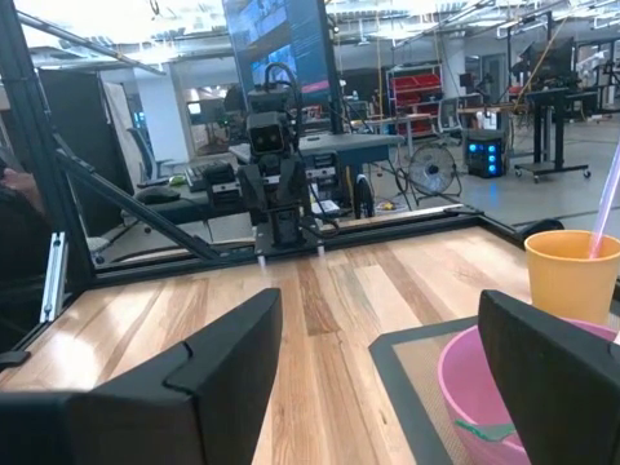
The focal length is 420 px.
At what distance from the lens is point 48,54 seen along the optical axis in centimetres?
433.3

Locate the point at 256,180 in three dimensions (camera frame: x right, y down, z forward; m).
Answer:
(-0.070, -0.069, 0.566)

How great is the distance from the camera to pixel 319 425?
35.2 cm

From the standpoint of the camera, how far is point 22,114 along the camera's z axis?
26.24 inches

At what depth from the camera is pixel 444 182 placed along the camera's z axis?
14.240 feet

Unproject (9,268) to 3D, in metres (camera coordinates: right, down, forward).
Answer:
(-0.540, 0.064, 0.798)

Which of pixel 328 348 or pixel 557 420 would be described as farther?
pixel 328 348

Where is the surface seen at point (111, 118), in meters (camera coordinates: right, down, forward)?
(-1.653, -0.958, 3.656)

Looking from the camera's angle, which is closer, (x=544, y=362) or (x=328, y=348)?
(x=544, y=362)

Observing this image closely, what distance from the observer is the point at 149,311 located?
629 mm

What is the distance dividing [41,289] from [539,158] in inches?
198.03

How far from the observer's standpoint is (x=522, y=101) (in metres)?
4.391

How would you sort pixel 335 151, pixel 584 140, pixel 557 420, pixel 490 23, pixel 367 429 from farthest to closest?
pixel 584 140, pixel 490 23, pixel 335 151, pixel 367 429, pixel 557 420

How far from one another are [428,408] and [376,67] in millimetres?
4943

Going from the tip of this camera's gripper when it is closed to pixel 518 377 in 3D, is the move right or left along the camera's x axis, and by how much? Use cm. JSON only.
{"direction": "right", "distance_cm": 2.4}

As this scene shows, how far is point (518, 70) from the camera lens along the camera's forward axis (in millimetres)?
4340

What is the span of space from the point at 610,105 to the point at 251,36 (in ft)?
17.633

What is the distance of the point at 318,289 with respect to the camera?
0.617 meters

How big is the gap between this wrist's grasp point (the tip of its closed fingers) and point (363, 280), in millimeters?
522

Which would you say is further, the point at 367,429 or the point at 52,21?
the point at 52,21

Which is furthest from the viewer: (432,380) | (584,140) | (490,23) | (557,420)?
(584,140)

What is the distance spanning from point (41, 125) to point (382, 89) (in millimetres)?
4476

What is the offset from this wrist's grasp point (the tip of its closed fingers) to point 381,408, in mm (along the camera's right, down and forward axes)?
(43, 133, 250)

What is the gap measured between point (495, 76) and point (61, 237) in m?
5.118

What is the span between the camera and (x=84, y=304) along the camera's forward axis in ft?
2.273

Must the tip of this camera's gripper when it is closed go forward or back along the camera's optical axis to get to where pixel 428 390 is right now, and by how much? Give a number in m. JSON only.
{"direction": "forward", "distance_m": 0.261}

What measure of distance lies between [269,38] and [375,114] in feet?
12.672
